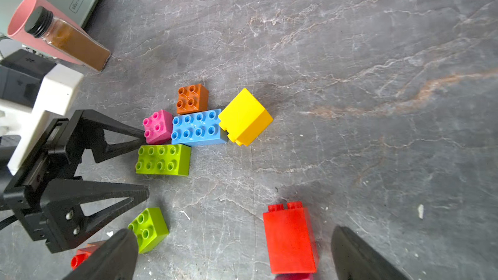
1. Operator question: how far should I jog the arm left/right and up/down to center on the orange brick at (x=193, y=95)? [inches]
Left 2.0 in and up 0.0 in
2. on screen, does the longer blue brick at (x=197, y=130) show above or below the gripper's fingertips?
Above
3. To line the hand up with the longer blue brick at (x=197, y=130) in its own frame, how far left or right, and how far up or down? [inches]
Left 1.6 in and down 1.0 in
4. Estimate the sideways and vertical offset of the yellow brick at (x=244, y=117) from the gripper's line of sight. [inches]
Right 0.3 in and up 0.0 in
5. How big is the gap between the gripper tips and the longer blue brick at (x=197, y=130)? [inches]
5.7 in
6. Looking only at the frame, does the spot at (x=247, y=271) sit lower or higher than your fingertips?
Lower
